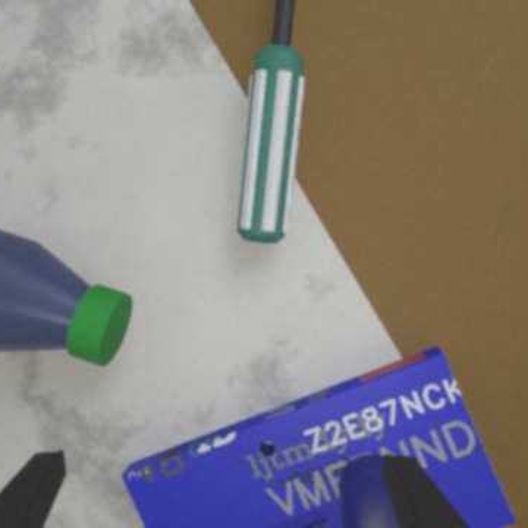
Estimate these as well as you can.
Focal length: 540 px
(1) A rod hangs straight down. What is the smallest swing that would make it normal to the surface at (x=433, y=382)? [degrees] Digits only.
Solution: 0
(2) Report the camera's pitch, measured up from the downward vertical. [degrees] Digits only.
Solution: 7
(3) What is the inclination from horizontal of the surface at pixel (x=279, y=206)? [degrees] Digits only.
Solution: 51
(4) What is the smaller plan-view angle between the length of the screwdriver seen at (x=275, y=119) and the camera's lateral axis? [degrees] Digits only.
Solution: 84
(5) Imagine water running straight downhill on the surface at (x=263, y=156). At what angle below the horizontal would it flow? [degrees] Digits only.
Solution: 7
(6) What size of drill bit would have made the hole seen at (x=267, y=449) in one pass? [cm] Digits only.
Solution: 0.7
